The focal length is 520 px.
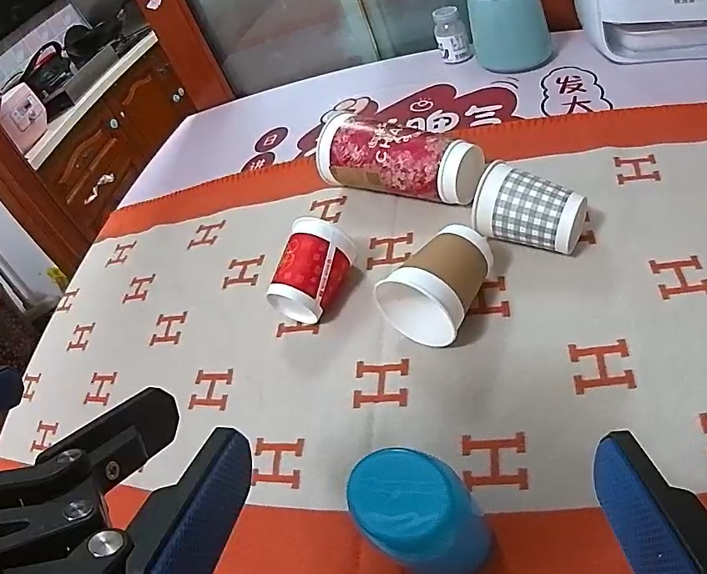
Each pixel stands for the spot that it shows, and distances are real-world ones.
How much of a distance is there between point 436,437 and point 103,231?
704 mm

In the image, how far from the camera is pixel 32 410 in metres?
0.585

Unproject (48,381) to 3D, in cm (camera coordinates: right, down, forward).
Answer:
(-42.5, 12.3, 60.9)

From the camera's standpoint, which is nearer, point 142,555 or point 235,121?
point 142,555

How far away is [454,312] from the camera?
0.385 meters

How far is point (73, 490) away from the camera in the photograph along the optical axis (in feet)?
0.353

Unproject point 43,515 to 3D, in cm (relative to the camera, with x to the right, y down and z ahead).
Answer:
(-7.5, 5.1, 9.6)

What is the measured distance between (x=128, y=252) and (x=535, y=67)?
666mm

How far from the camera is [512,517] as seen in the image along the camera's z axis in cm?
30.9

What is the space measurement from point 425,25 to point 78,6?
225.2 cm

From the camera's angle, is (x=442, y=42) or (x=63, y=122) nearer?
(x=442, y=42)

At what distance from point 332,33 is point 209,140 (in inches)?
11.94

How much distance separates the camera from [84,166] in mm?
1608

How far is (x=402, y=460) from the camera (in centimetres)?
26.1

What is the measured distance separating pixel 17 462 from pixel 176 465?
295 mm

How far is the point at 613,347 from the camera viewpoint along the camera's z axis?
1.183 feet

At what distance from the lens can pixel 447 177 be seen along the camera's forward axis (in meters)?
0.487

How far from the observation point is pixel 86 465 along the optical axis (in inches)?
4.52

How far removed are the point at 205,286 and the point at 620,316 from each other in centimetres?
45.3

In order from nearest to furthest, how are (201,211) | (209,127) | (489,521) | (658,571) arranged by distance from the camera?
(658,571), (489,521), (201,211), (209,127)

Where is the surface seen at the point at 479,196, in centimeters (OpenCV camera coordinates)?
(10.9, -8.0, 43.4)

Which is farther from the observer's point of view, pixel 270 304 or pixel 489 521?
pixel 270 304

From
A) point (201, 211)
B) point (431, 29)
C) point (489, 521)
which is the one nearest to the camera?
point (489, 521)
